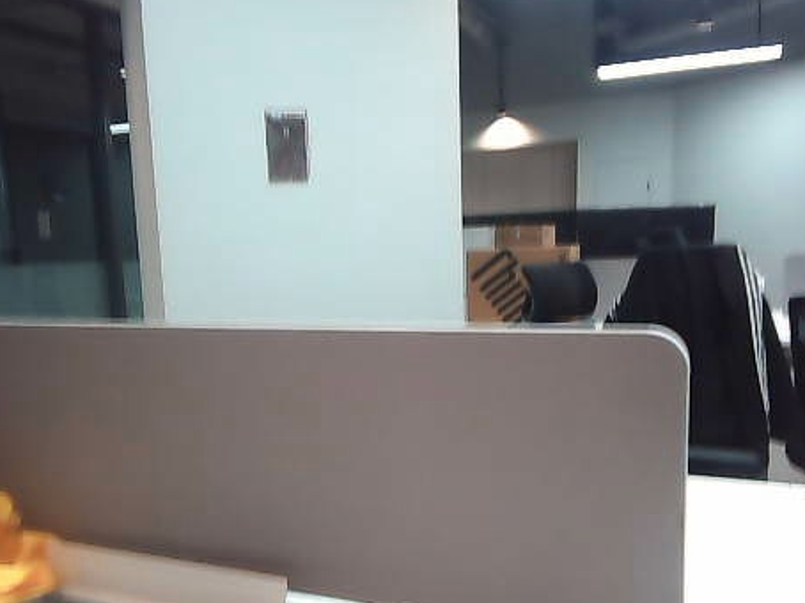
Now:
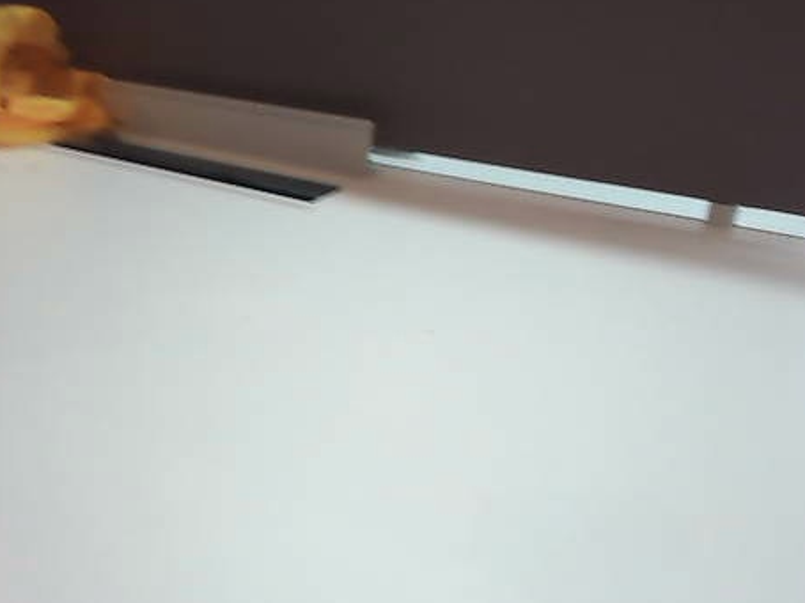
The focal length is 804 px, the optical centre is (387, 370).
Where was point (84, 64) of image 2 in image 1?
[36, 526]
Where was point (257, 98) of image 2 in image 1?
[189, 557]
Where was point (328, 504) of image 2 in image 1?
out of view
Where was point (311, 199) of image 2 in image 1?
out of view
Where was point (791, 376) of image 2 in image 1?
out of view
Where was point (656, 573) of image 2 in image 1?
out of view
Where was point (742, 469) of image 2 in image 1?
out of view
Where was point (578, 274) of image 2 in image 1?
out of view
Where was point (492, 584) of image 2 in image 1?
out of view
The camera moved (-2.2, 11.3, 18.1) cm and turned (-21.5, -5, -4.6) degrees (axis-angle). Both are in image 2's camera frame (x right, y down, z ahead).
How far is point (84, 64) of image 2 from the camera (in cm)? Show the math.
Match in image 1: (36, 526)
Lens distortion: small
Without the rotation = (36, 526) rotated by (21.5, 5, 4.6) degrees = (117, 195)
Disparity in y = 195 − 64 = 131 px
Pixels from centre = 195 − 370 = -175 px
Depth = (focal length × move down − pixels from centre × move ahead) / disparity = (804 × 11.3 − (-175) × 18.1) / 131 = (9085.2 − (-3167.5)) / 131 = 12252.7 / 131 = 93.5 cm
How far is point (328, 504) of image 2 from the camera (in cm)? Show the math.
Match in image 1: out of view, so can't triangulate
Depth by eye ≈ 35.4 cm
